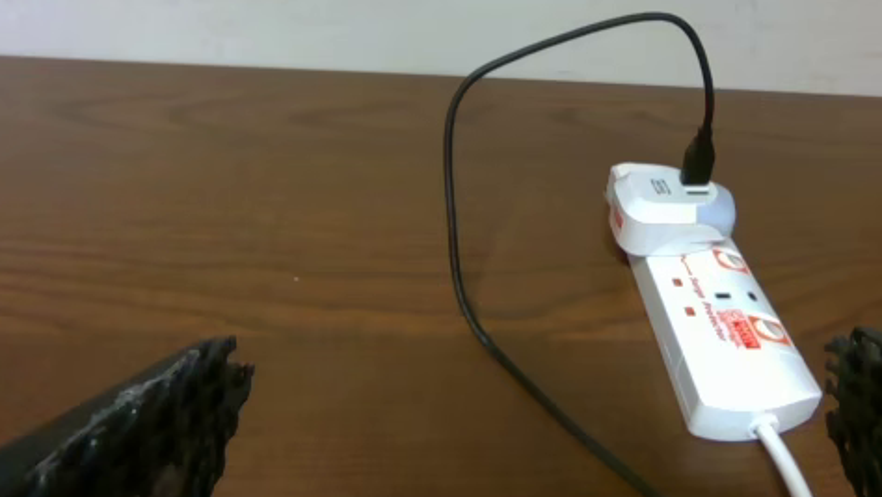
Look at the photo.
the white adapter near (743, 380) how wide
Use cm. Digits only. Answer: 6.0
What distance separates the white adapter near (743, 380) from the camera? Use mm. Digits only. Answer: 272
